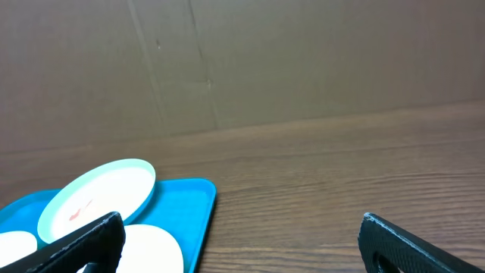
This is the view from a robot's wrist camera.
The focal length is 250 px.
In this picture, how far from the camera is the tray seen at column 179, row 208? 0.391 m
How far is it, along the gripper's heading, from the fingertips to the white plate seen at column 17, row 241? 0.193 m
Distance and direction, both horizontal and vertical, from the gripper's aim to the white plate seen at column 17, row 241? left by 0.336 m, then down by 0.226 m
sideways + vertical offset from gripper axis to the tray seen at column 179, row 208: left by 0.099 m, then down by 0.197 m
